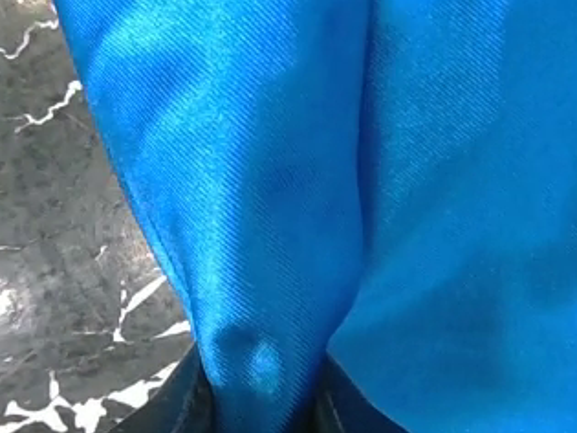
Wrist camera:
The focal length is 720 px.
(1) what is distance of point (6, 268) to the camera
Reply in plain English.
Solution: The camera is 0.161 m from point (6, 268).
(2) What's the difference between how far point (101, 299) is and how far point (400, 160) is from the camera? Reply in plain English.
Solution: 0.026 m farther.
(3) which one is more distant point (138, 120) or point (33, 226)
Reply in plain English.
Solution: Looks like point (33, 226).
